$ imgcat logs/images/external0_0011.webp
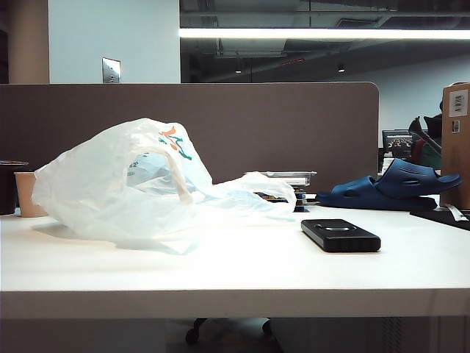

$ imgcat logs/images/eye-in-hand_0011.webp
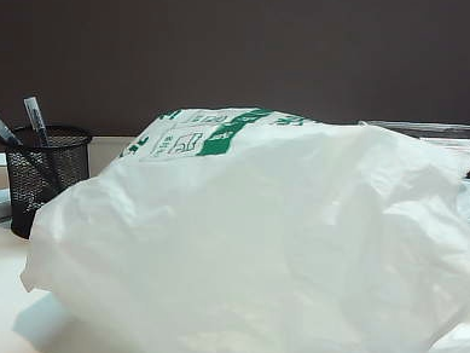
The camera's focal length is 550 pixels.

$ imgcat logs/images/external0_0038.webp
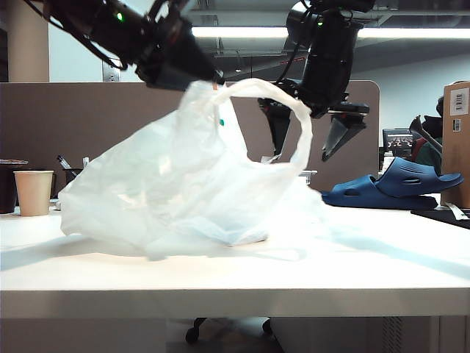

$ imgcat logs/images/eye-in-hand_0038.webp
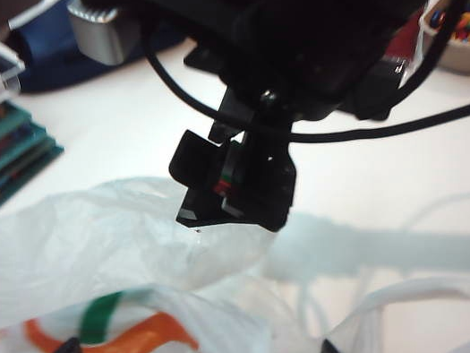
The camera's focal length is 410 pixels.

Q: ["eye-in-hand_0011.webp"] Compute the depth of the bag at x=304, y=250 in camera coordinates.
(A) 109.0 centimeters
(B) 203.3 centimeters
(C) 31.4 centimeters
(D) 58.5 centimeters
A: C
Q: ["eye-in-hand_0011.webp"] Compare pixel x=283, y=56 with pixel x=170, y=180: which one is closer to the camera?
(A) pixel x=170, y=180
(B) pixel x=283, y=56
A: A
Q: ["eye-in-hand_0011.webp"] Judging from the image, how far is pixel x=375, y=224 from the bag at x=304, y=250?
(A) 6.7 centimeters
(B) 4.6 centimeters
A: B
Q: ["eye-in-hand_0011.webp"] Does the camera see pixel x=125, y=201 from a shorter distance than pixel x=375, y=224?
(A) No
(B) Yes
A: A
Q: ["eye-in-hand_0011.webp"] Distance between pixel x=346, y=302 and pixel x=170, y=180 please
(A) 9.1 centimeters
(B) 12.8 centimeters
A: B
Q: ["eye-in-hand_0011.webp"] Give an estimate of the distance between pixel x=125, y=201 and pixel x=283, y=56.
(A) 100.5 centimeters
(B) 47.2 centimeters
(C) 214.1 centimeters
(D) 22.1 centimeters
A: B
